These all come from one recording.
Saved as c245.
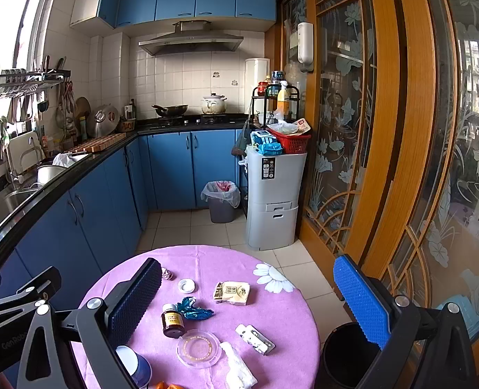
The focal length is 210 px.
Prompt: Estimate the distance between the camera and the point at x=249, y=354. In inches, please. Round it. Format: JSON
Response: {"estimate_in": 12}

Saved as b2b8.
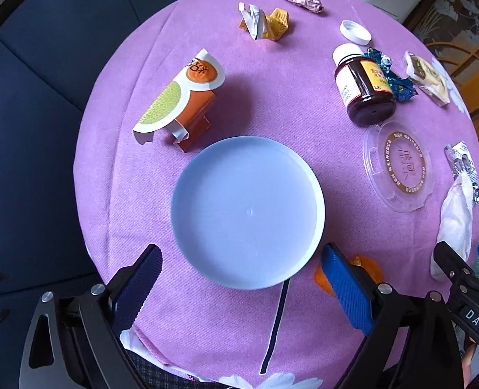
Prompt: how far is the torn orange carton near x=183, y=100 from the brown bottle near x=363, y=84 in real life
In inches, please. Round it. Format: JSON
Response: {"estimate_in": 6}

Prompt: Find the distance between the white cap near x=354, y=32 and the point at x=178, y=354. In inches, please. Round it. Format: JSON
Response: {"estimate_in": 16}

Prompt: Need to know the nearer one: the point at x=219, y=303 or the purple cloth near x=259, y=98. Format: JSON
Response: {"estimate": "point at x=219, y=303"}

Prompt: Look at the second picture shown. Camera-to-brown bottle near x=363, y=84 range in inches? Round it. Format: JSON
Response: {"estimate_in": 5}

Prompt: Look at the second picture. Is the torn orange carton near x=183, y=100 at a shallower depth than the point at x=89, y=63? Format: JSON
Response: {"estimate": true}

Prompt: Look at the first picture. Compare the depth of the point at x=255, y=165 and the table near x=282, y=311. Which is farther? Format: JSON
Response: {"estimate": "point at x=255, y=165"}

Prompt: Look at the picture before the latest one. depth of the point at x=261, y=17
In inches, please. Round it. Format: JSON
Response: {"estimate_in": 55}

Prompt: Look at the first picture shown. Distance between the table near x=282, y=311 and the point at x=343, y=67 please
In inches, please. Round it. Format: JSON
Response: {"estimate_in": 43}

